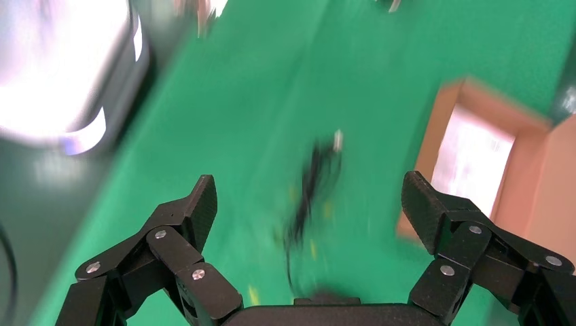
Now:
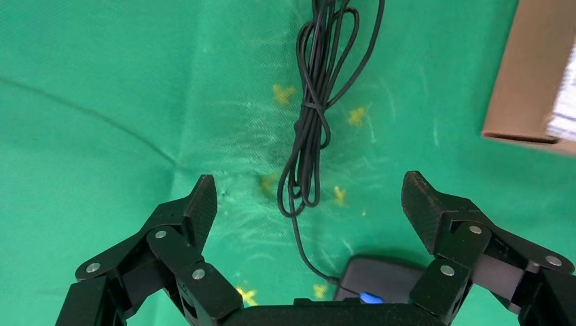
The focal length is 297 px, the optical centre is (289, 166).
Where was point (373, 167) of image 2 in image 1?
[333, 225]
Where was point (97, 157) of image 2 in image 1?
hidden
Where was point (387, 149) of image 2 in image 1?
[342, 217]
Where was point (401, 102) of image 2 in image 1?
[352, 194]
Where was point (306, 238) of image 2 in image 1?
[291, 257]
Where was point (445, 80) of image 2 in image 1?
[377, 186]
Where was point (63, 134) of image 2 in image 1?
[193, 179]
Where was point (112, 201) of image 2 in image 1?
hidden
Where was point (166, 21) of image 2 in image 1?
[248, 140]
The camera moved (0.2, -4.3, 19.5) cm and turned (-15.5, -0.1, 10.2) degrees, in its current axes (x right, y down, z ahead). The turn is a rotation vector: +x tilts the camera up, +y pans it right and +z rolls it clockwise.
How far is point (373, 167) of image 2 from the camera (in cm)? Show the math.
Same point in image 1: (333, 225)
Lens distortion: small
Without the rotation = (333, 225) rotated by (15.5, 0.1, -10.2) degrees = (335, 136)
Shift in x = 335 − 373 = -38 px
Pixels from centre = 335 − 289 = 46 px
Depth = (focal length × move right − pixels from centre × move ahead) / shift = (297 × 0.2 − 46 × 19.5) / (-38) = (59.4 − 897) / (-38) = -837.6 / (-38) = 22.0 cm
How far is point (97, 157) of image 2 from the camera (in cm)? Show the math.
Same point in image 1: hidden, so can't triangulate
Depth ≈ 16.7 cm
